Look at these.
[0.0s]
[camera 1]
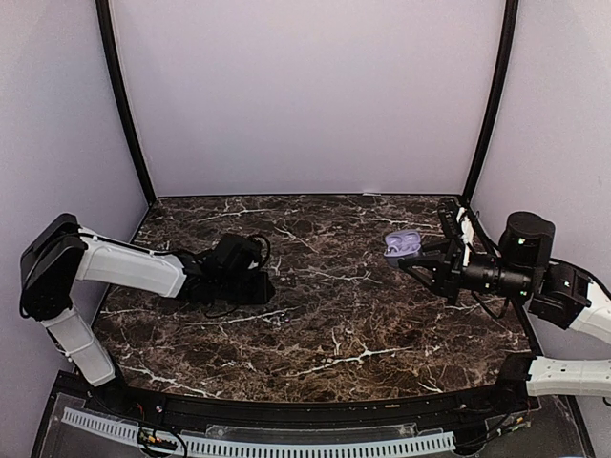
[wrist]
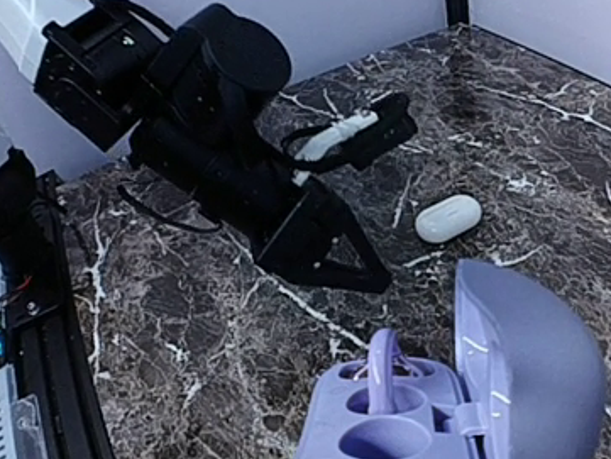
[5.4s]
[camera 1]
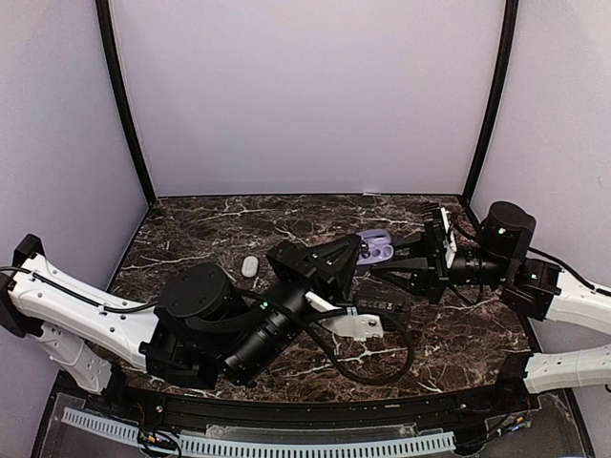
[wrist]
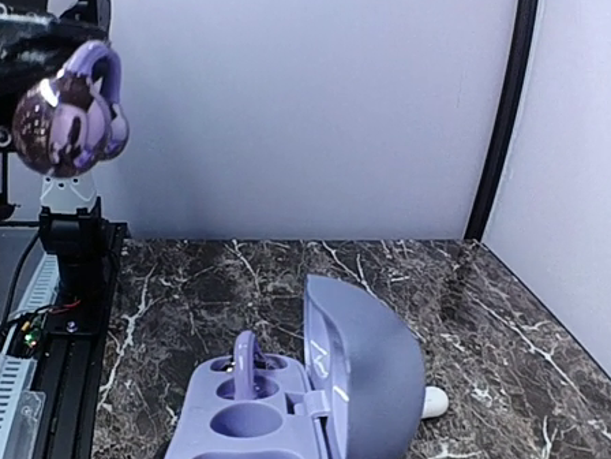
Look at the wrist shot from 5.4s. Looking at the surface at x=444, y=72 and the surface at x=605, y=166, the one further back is the surface at x=444, y=72.
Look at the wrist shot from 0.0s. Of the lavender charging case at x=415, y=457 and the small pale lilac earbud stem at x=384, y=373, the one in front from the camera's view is the lavender charging case.
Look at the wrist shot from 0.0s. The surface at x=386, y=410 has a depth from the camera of 8.9 cm.
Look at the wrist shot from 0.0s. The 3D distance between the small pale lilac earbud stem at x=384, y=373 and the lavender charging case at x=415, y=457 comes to 2.2 cm.
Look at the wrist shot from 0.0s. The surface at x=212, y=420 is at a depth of 43.8 cm.
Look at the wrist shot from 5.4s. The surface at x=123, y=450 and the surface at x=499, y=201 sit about 83.8 cm from each other.
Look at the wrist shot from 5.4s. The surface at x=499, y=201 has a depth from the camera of 93.2 cm.
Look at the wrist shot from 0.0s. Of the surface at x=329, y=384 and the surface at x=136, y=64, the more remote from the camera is the surface at x=136, y=64.
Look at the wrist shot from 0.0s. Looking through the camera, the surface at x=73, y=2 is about 35.0 cm away.
